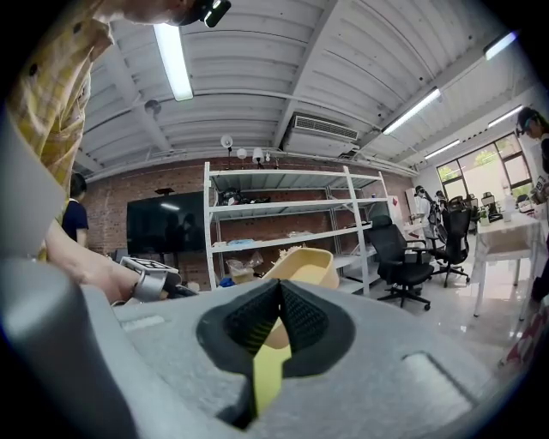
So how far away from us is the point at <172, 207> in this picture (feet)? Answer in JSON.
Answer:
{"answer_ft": 4.8}
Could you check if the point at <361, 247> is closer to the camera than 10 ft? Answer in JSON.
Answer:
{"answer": true}
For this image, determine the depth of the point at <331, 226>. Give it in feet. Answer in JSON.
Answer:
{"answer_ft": 8.1}
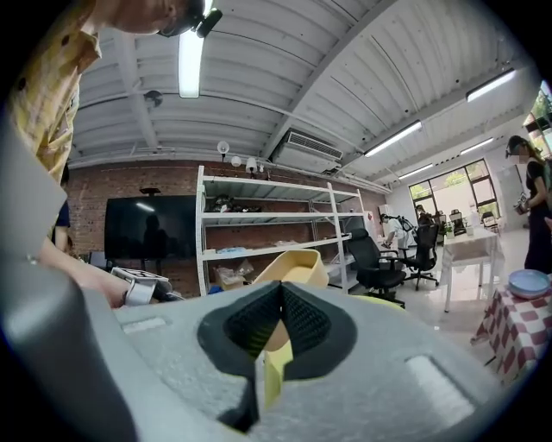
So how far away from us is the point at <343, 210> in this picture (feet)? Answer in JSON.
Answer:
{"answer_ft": 11.1}
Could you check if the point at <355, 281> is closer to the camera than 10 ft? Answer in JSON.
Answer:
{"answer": true}
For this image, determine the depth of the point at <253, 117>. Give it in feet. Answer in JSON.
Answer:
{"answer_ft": 5.9}
